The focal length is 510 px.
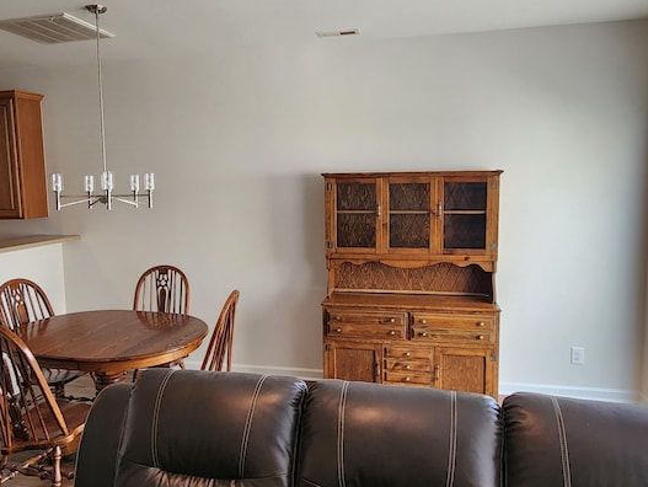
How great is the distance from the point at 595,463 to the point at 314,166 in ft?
9.44

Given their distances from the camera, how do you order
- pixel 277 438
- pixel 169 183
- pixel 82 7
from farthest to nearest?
pixel 169 183
pixel 82 7
pixel 277 438

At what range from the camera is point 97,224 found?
14.1 feet

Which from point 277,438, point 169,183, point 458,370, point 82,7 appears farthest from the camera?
point 169,183

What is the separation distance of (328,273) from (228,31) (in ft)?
6.03

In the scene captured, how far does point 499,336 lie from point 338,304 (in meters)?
1.15

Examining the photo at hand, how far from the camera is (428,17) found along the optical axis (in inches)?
127

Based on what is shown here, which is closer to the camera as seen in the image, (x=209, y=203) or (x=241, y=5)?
(x=241, y=5)

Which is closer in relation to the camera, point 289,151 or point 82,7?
point 82,7

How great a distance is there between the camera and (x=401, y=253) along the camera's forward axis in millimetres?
3535

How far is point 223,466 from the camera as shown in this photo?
1532 mm

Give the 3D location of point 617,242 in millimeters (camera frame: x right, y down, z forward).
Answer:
(2024, -7, 3590)

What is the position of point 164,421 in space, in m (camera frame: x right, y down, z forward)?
(-0.50, 0.56, 1.59)

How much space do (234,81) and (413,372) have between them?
254cm

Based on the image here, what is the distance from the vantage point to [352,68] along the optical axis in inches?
148

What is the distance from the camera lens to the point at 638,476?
4.43ft

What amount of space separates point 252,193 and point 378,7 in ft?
5.46

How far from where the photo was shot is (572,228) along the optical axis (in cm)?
363

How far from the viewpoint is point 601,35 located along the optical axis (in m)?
3.45

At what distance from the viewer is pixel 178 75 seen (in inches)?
157

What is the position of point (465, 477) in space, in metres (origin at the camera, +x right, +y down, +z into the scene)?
(0.39, 0.64, 1.42)

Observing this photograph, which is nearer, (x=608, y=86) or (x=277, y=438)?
(x=277, y=438)

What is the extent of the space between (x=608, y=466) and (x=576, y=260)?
2.54m
